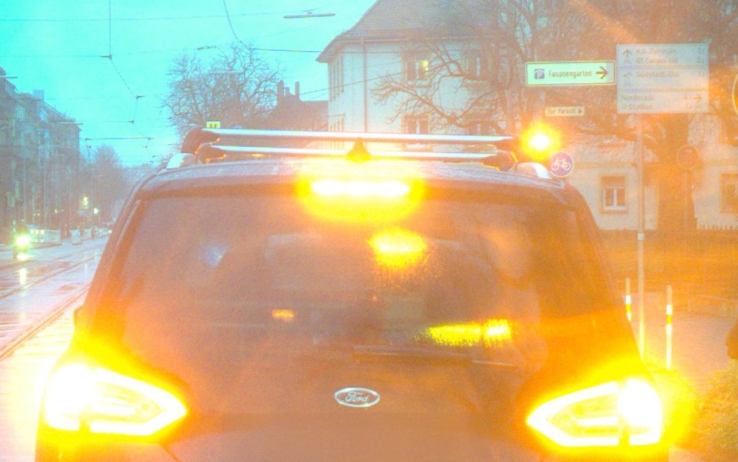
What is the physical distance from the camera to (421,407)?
551 centimetres

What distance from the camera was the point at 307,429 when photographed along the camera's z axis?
5507 mm

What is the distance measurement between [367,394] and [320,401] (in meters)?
0.12

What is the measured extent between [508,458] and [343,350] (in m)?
0.53

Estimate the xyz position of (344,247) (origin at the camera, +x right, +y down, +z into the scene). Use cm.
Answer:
(-6, 4, 557)

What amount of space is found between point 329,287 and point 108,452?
0.72m

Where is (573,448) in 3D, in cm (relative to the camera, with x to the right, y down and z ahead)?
(52, 55, 557)

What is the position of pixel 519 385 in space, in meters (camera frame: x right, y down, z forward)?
(0.38, 0.39, 5.51)

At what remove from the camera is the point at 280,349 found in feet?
18.2

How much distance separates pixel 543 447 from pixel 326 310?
2.13 feet

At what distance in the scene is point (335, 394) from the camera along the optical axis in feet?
18.2

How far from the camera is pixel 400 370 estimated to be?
5538 mm

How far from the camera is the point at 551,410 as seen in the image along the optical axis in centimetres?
553

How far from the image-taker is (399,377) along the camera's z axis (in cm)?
552

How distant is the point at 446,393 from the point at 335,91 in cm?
82

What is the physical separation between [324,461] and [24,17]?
141ft

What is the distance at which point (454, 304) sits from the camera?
18.3ft

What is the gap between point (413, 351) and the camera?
5.54m
